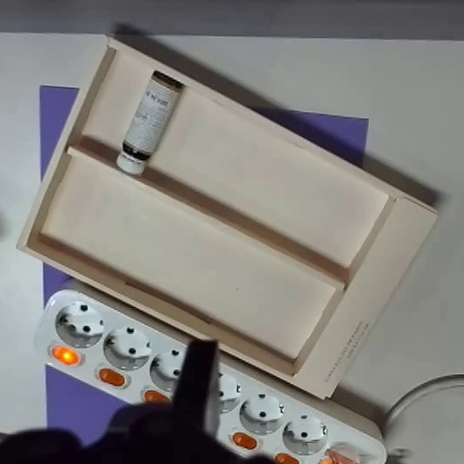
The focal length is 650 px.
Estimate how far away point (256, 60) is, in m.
0.49
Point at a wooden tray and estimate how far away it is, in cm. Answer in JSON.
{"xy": [382, 282], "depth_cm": 52.9}
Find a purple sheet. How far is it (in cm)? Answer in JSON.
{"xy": [81, 410], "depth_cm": 58.9}
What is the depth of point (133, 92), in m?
0.49
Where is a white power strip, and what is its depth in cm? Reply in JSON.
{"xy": [364, 429], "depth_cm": 55.7}
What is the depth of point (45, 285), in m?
0.55
